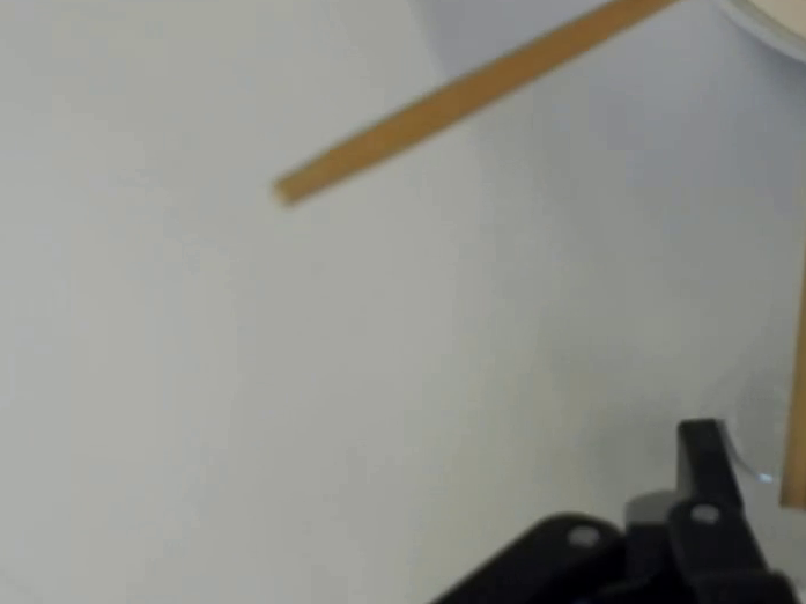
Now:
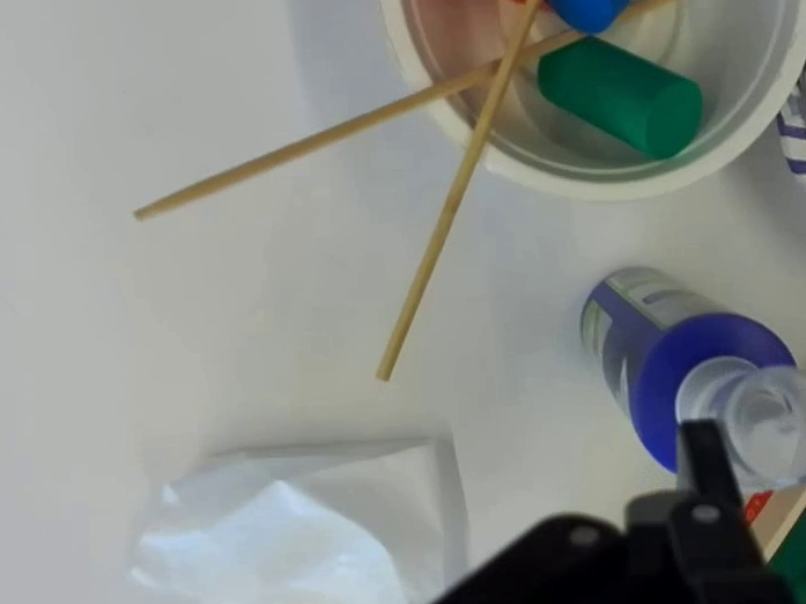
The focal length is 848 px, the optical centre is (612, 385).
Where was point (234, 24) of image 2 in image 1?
[335, 29]
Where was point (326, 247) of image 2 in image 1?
[543, 345]
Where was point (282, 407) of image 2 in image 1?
out of view
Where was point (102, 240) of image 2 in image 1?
[175, 424]
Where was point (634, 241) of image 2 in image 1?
out of view
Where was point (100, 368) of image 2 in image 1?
out of view
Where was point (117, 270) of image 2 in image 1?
[207, 470]
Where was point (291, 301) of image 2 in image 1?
[504, 451]
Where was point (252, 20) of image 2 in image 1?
[362, 16]
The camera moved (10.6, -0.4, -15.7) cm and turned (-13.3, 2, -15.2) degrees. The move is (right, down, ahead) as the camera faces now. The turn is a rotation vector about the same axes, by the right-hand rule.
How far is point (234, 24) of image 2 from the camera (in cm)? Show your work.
In image 1: (335, 29)
Lens distortion: small
With the camera's turn undone = (335, 29) rotated by (13.3, -2, 15.2) degrees = (406, -316)
Disparity in y = -316 − 24 = -340 px
Pixels from centre = -316 − 385 = -701 px
Depth = (focal length × move down − pixels from centre × move ahead) / disparity = (848 × (-0.4) − (-701) × (-15.7)) / (-340) = (-339.2 − 11005.7) / (-340) = -11344.9 / (-340) = 33.4 cm
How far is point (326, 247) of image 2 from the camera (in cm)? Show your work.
In image 1: (543, 345)
Lens distortion: small
With the camera's turn undone = (543, 345) rotated by (13.3, -2, 15.2) degrees = (550, 122)
Disparity in x = 550 − 326 = 224 px
Pixels from centre = 550 − 612 = -62 px
Depth = (focal length × move right − pixels from centre × move ahead) / disparity = (848 × 10.6 − (-62) × (-15.7)) / 224 = (8988.8 − 973.4) / 224 = 8015.4 / 224 = 35.8 cm
